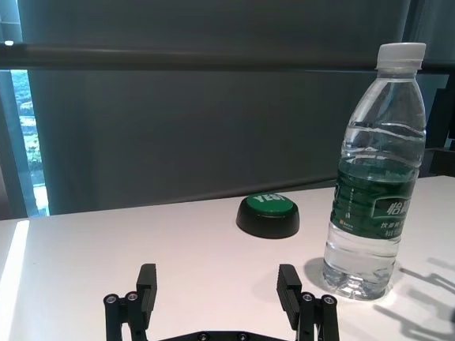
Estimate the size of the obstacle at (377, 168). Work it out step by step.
Actual span ≈ 21.6 cm
Opposite edges: (349, 297), (406, 43)
Span in the image = √((406 - 349)² + (297 - 43)²) = 260 px
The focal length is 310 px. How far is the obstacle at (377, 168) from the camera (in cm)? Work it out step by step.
Depth = focal length × actual span / span in the image = 310 × 21.6 / 260 = 25.8 cm
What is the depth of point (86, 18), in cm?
76.0
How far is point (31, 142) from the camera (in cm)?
80.8
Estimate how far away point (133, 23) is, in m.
0.809
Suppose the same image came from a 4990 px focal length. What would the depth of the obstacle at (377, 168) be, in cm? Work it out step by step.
Depth = focal length × actual span / span in the image = 4990 × 21.6 / 260 = 414.6 cm
